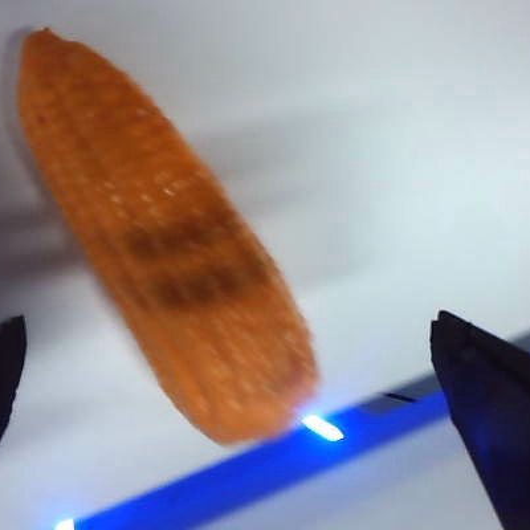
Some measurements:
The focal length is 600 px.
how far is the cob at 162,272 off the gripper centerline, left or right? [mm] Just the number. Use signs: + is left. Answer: 18
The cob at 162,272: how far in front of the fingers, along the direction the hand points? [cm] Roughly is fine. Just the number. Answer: 3
